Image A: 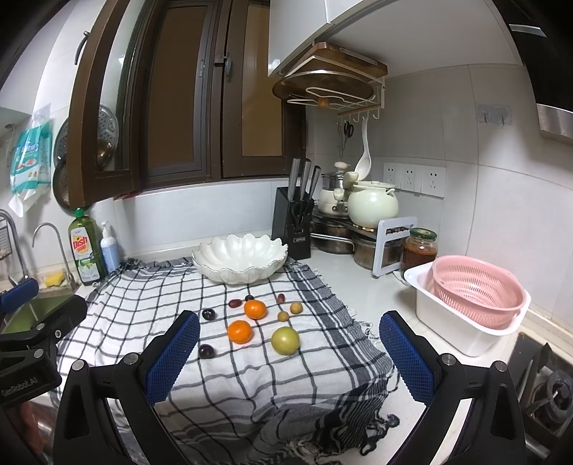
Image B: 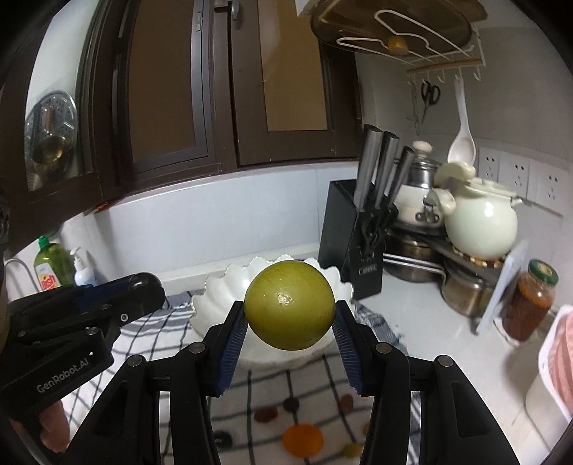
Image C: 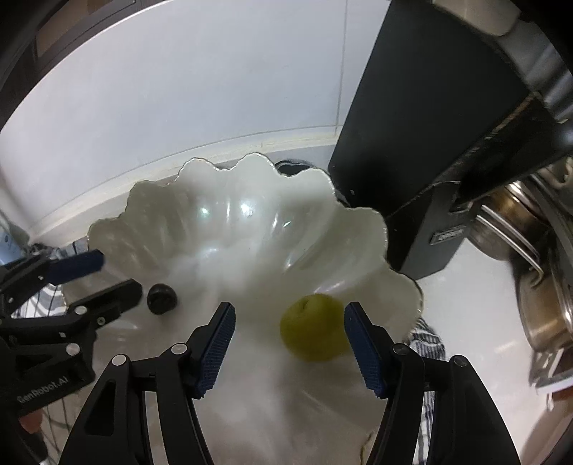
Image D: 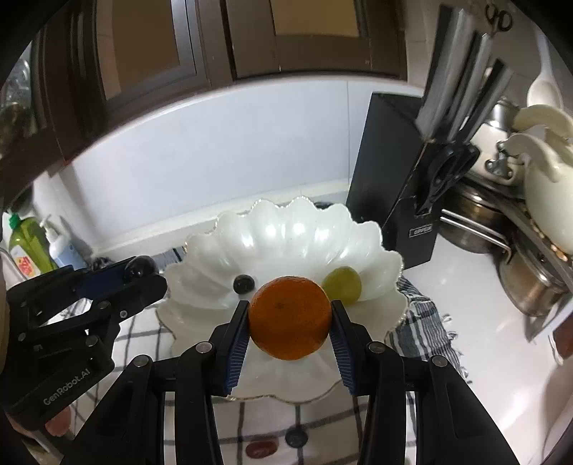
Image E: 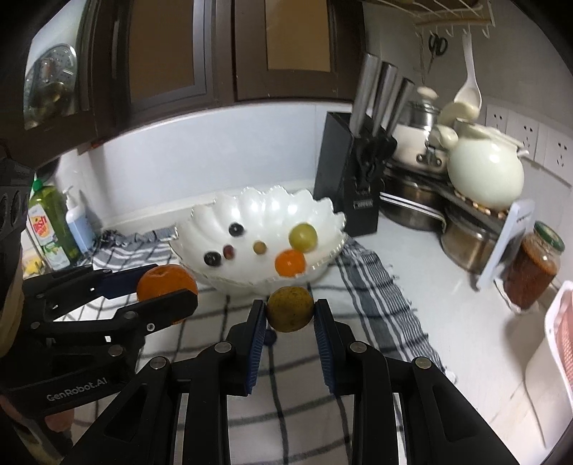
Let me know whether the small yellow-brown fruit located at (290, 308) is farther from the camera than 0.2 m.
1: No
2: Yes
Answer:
1
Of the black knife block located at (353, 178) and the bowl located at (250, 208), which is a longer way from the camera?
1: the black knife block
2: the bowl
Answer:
2
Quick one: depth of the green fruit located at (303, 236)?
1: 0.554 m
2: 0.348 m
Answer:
2
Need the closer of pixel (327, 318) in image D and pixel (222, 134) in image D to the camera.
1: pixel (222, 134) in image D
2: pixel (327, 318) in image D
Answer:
2
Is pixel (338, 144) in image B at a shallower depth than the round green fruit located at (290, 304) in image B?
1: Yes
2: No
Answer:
2
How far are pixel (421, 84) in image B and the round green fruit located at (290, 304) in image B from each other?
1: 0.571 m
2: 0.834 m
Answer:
1
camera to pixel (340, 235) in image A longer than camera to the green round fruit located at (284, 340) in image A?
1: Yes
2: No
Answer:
1
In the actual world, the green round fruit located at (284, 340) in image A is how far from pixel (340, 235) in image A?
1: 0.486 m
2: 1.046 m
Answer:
1
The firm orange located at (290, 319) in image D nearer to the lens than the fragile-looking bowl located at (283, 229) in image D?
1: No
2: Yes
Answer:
2
